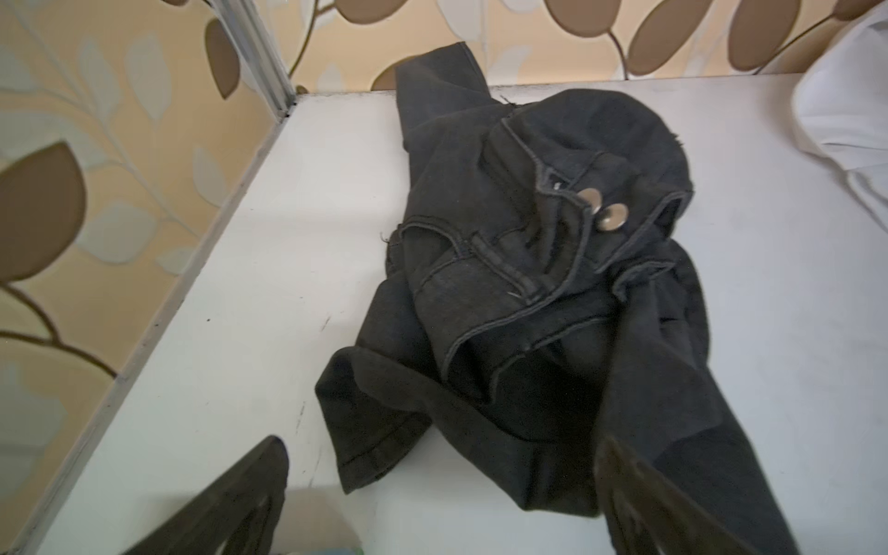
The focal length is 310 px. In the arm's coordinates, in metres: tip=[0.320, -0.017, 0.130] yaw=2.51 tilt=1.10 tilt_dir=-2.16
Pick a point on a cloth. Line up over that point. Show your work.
Cloth: pixel (534, 334)
Spot straight below the gripper: (454, 487)
Error right in the image ≈ 0.050 m
Error up in the image ≈ 0.065 m
Image right, in the arm's axes = (cos(yaw), sin(yaw)) = (cos(2.51), sin(2.51)) = (-0.807, 0.590)
Image up, in the arm's axes = (-sin(yaw), cos(yaw)) = (-0.590, -0.807)
Move = error right × image right + error up × image up = 0.050 × (-0.807, 0.590) + 0.065 × (-0.590, -0.807) = (-0.079, -0.023) m
Target = tip + move = (0.320, -0.017) + (-0.079, -0.023) = (0.241, -0.040) m
Distance to move = √((-0.079)² + (-0.023)²) = 0.082 m
Lined up already (within 0.02 m)? 0.082 ≥ 0.02, so no
